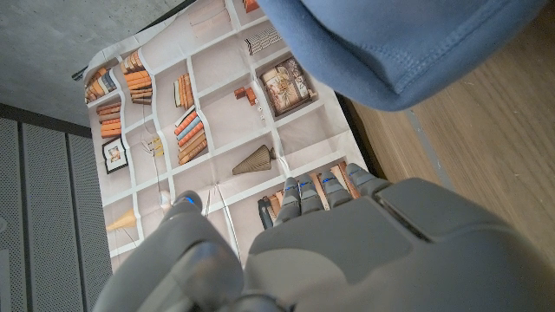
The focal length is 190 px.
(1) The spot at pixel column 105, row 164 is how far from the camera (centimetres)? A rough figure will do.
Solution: 67 cm from the camera.
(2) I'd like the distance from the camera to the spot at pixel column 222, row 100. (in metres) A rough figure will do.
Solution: 0.60 m, roughly.
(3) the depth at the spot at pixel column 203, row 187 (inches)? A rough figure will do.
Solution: About 22 in.
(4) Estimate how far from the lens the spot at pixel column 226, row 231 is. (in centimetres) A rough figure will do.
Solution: 53 cm.
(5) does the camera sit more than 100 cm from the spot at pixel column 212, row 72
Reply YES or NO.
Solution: NO.
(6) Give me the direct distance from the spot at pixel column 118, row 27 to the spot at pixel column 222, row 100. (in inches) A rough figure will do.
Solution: Looks like 29 in.
